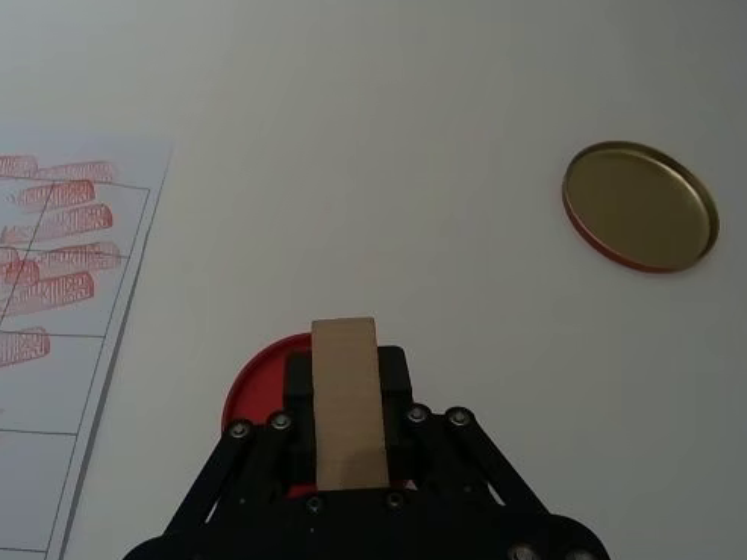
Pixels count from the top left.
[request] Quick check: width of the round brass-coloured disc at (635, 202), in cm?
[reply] 6.8 centimeters.
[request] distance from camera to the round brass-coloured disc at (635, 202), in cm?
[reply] 26.2 centimeters.
